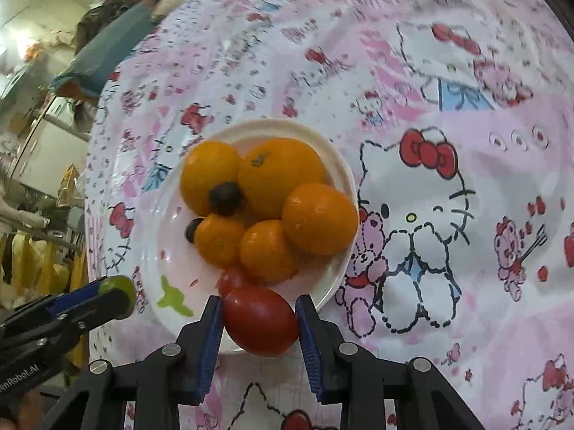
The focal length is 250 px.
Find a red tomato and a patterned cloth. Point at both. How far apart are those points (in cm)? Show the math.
Red tomato: pixel (259, 320), depth ~ 10.5 cm
Patterned cloth: pixel (471, 254), depth ~ 10.7 cm
Gap in the image plane ~ 12.6 cm
Depth gap = 10.7 - 10.5 = 0.2 cm
Total distance = sqrt(gap in the image plane**2 + depth gap**2) = sqrt(12.6**2 + 0.2**2) = 12.6 cm
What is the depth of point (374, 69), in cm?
17.2
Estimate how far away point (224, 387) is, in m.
0.17
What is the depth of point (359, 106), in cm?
17.4
